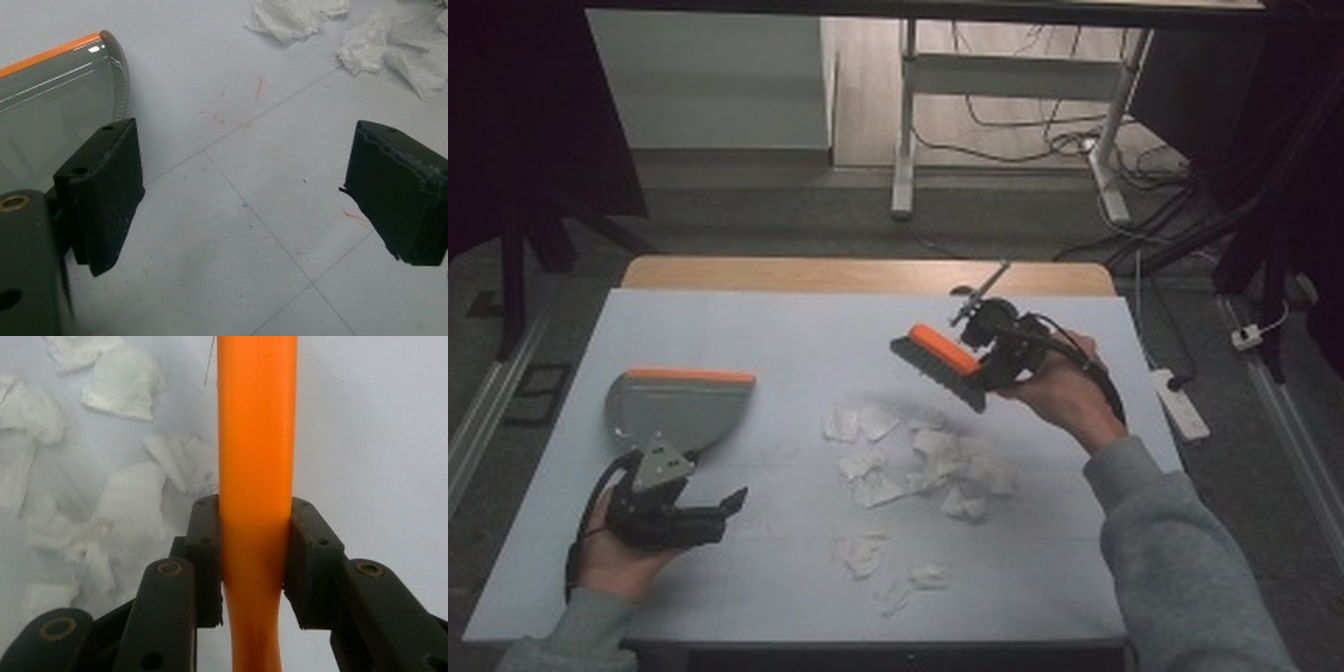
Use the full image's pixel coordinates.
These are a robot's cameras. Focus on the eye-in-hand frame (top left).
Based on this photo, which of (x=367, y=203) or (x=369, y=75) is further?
(x=369, y=75)

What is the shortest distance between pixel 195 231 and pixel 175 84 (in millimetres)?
105

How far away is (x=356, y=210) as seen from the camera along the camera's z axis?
15.9cm

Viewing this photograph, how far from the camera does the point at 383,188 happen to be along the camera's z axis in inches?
3.40

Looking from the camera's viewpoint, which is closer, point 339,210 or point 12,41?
point 339,210

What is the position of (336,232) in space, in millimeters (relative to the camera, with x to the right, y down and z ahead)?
(58, 33, 154)

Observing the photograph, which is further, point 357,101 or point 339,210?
point 357,101

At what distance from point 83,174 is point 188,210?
3.57 inches

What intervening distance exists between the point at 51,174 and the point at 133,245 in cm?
6.9

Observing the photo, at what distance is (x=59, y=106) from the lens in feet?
0.660

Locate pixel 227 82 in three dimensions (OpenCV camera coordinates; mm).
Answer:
(2, -59, 208)

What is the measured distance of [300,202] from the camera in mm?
163

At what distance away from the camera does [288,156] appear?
0.178 meters

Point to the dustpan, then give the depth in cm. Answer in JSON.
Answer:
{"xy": [16, 113], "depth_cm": 19.9}

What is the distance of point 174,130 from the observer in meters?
0.190

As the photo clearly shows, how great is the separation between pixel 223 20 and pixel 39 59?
14.0 cm

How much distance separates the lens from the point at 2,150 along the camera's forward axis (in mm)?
185

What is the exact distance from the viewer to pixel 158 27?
0.239m
